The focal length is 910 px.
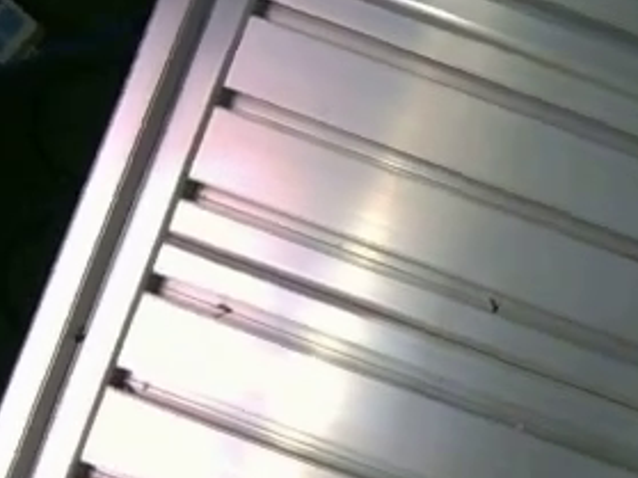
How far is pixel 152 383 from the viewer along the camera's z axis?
14.62 inches

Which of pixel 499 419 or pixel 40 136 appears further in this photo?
pixel 40 136

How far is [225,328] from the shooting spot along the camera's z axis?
0.370m

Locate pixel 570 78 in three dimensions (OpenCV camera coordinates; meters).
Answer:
(0.102, -0.065, 0.368)

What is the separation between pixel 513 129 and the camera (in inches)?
14.47

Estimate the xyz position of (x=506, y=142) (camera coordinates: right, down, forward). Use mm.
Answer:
(76, -39, 367)

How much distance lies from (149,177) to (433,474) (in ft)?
0.542

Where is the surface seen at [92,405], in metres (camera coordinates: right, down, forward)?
(-0.089, 0.067, 0.371)

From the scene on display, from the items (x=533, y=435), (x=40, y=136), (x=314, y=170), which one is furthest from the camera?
(x=40, y=136)

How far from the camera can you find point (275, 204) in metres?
0.375

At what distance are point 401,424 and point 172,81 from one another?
168mm

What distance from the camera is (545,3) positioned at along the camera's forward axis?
1.228 ft

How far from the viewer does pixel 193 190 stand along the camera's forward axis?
0.385 meters

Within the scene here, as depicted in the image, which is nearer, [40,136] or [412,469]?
[412,469]

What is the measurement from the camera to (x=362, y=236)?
1.210ft

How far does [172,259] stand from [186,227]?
0.046 feet

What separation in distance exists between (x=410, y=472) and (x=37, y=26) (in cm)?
109.4

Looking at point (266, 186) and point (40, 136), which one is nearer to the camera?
point (266, 186)

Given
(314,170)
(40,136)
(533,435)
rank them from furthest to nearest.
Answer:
(40,136), (314,170), (533,435)

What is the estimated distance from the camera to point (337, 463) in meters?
0.356

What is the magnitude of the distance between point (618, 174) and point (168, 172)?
0.181 meters

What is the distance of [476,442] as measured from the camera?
34.9 centimetres

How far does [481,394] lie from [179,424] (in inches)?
4.74
